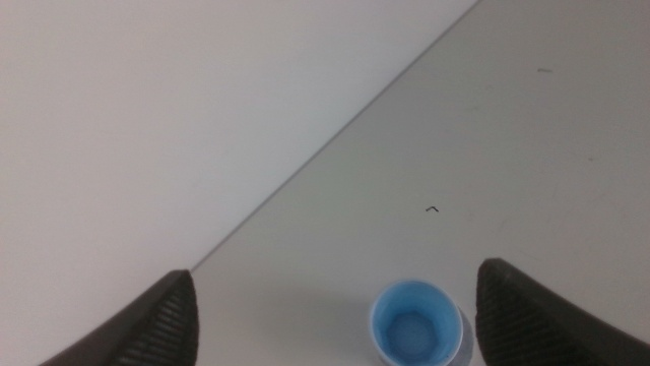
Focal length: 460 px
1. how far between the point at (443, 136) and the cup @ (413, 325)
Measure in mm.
Estimated: 225 mm.
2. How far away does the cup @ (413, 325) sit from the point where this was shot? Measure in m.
0.436 m from the camera.
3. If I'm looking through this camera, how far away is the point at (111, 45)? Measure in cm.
The point at (111, 45) sits about 30.6 cm away.
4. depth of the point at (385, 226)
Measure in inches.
Somewhere near 19.8 in.
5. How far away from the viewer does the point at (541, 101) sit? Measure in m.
Looks like 0.543 m.
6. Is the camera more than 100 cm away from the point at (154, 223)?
No.
